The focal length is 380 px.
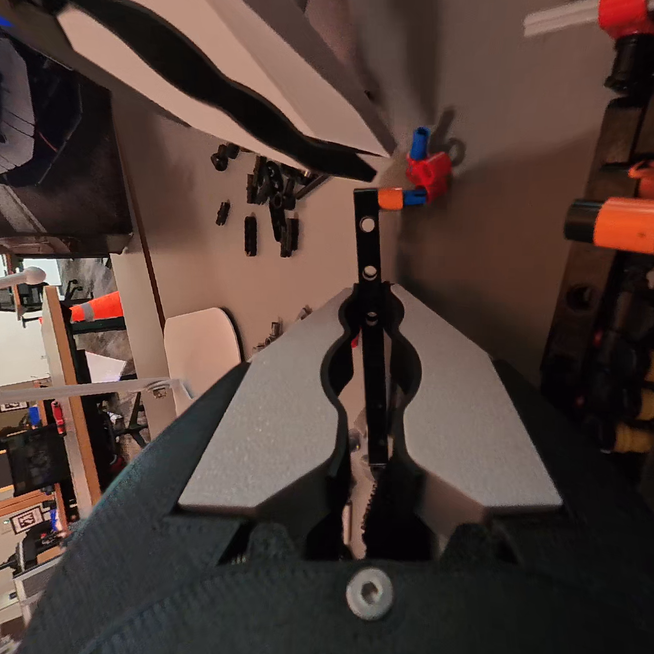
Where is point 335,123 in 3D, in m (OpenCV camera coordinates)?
(0.004, -0.058, 0.111)

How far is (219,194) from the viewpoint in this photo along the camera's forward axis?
0.880 feet

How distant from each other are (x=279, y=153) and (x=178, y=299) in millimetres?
264

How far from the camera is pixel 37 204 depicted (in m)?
0.408

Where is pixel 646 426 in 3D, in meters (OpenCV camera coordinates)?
(0.063, 0.019, 0.067)

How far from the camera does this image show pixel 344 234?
6.80 inches

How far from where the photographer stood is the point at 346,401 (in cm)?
18.9

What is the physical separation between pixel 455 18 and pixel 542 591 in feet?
0.488

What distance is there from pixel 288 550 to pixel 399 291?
84 millimetres

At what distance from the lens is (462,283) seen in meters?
0.127

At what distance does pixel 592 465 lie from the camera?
2.51 inches

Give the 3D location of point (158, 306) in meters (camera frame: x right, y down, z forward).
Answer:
(-0.167, -0.021, 0.421)

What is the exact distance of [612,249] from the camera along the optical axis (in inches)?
2.77

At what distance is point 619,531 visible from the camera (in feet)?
0.178

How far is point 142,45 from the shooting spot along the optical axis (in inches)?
4.74
